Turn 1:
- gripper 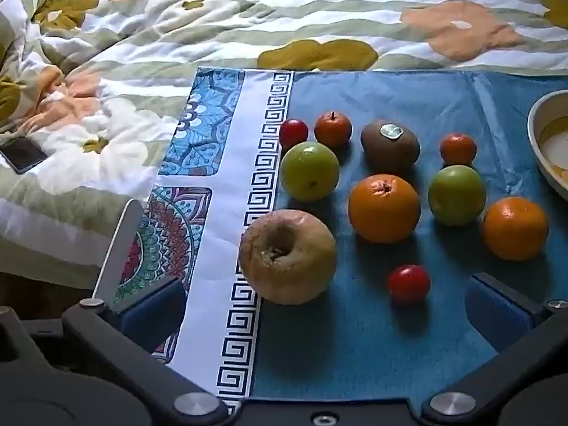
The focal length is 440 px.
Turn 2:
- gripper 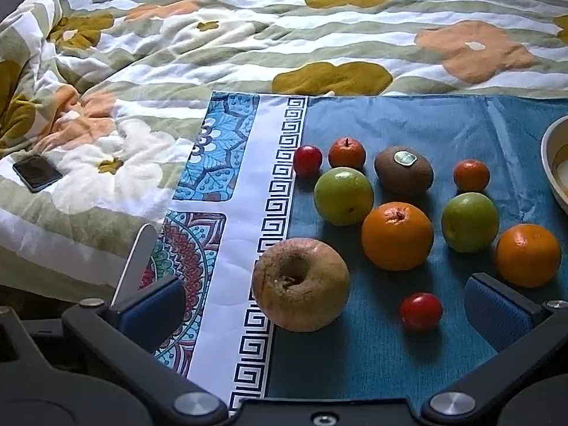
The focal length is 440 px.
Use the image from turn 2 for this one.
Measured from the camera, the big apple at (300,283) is 31 cm away.
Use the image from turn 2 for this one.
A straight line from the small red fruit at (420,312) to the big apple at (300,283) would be 10 cm long.
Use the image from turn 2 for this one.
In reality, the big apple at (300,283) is 7 cm wide.
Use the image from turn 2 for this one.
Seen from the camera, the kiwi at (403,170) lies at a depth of 41 cm.
